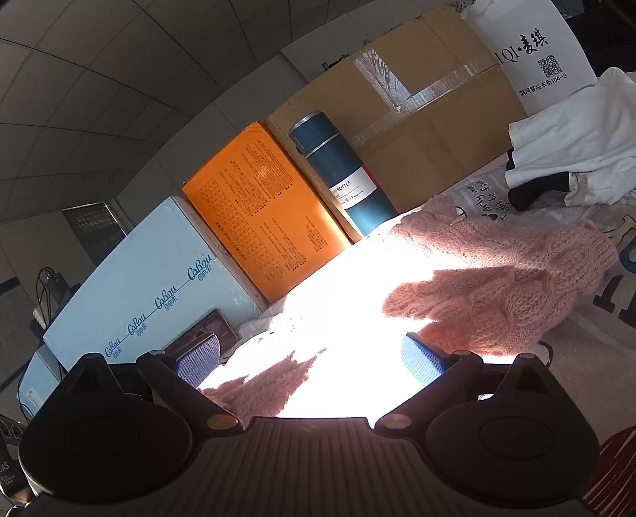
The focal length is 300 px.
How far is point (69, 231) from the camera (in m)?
2.77
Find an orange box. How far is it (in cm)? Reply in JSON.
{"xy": [250, 194], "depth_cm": 50.1}
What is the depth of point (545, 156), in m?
0.23
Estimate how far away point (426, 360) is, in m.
0.10
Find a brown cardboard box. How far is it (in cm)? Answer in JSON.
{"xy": [425, 105], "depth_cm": 40.0}
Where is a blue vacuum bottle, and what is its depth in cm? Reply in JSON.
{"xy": [317, 138], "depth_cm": 38.5}
